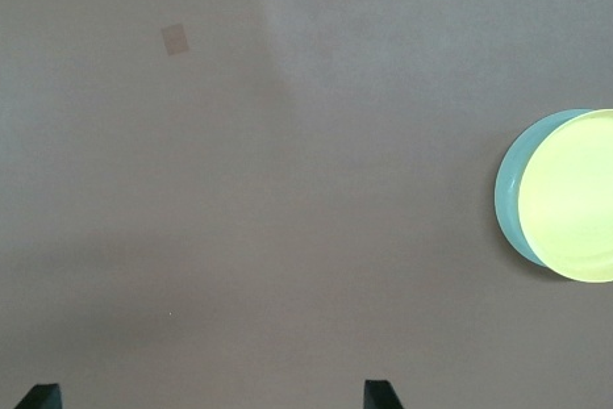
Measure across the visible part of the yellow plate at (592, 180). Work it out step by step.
Physical size ≈ 18.0 cm
Edge pixels: (591, 112), (591, 282)
Size in the image = 282 - 112 = 170 px
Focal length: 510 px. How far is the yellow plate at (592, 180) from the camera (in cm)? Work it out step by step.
Distance from the camera = focal length * physical size / size in the image = 510 * 18.0 / 170 = 54.0 cm
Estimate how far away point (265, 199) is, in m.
0.567
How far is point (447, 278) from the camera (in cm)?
58.1
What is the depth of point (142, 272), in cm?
57.8
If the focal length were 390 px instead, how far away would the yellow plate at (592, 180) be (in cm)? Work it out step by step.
Distance from the camera = focal length * physical size / size in the image = 390 * 18.0 / 170 = 41.3 cm
